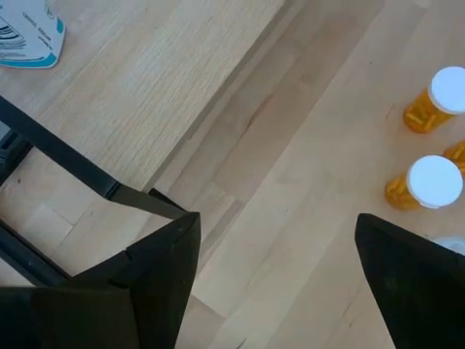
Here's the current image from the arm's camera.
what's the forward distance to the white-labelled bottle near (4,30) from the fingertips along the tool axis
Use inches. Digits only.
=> 3.6
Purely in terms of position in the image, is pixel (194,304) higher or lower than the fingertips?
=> lower
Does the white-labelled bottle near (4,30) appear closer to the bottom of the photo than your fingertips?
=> no
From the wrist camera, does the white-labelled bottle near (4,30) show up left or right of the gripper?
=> left
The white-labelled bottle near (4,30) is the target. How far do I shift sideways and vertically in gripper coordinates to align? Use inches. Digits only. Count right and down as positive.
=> (-5.7, -2.9)
